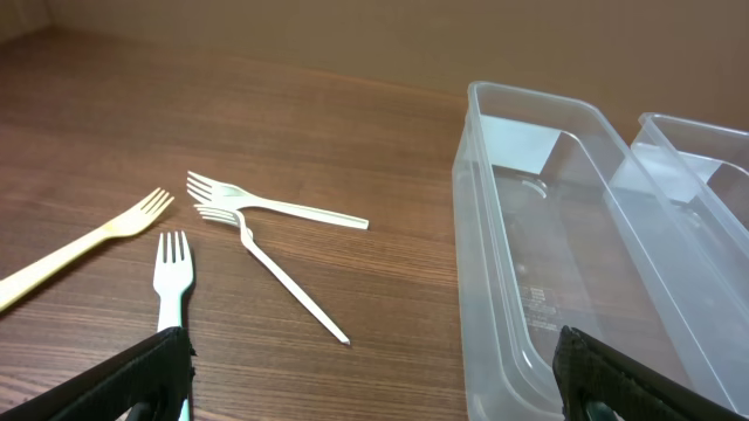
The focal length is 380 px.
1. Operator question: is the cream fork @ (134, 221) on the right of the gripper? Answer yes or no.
no
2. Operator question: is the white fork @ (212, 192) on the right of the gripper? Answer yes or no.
no
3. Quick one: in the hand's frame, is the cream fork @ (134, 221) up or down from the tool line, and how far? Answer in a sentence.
The TCP, moving up or down in gripper coordinates to center on the cream fork @ (134, 221), needs to go 2.7in down.
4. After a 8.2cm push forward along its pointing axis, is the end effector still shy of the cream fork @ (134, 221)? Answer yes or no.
yes
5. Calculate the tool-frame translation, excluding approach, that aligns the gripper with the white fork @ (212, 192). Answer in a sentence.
The sideways and vertical offset from the gripper's axis to the white fork @ (212, 192) is 5.8in left and 2.5in down.
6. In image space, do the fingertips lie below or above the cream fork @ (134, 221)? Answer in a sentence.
In the photo, the fingertips are below the cream fork @ (134, 221).
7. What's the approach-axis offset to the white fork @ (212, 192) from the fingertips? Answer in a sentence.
The white fork @ (212, 192) lies ahead of the gripper tips, along the gripper axis, by 9.7in.
